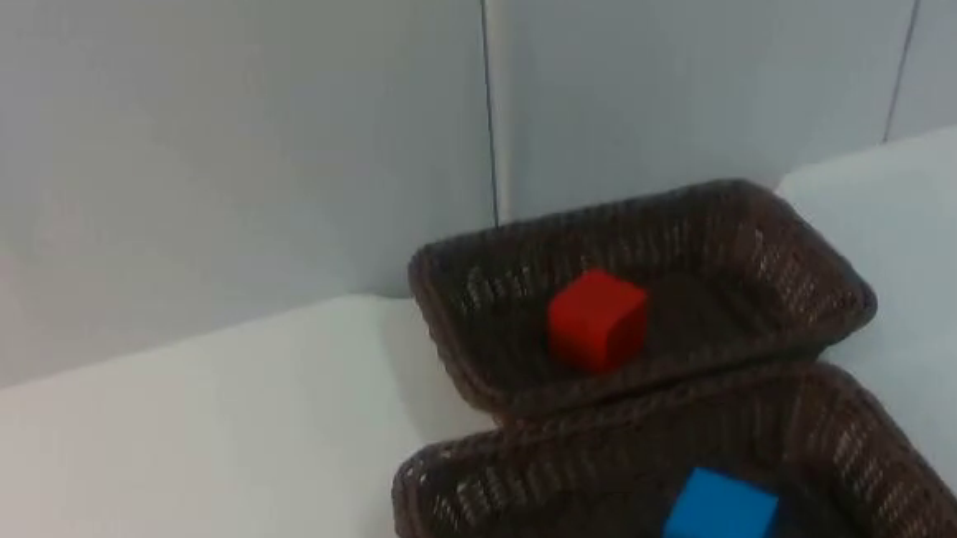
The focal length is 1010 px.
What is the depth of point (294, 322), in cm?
78.5
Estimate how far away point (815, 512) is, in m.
0.615
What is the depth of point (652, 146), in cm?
85.1
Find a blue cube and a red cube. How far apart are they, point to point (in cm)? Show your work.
Blue cube: pixel (716, 532), depth ~ 54.2 cm
Red cube: pixel (596, 319), depth ~ 67.1 cm
Gap across the image ~ 13.1 cm
Depth gap = 67.1 - 54.2 = 12.9 cm
Distance = sqrt(gap across the image**2 + depth gap**2) = sqrt(13.1**2 + 12.9**2) = 18.4 cm
